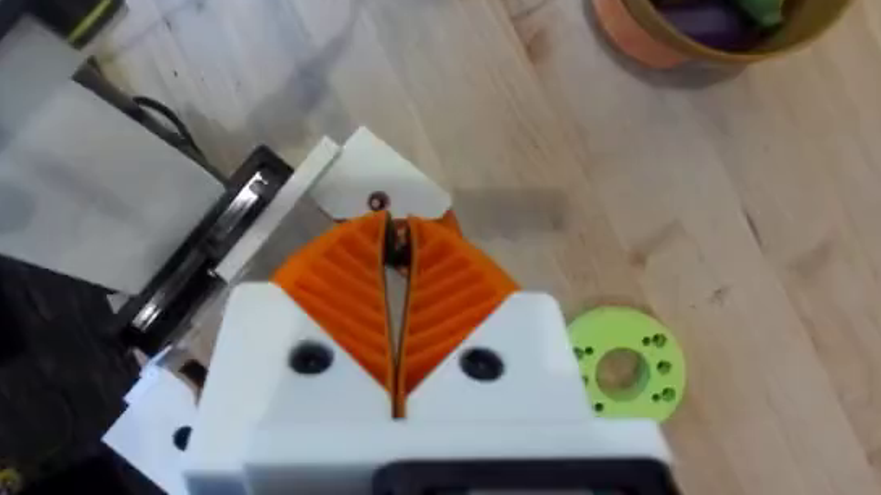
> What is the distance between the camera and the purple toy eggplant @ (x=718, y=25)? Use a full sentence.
The purple toy eggplant @ (x=718, y=25) sits 378 mm from the camera.
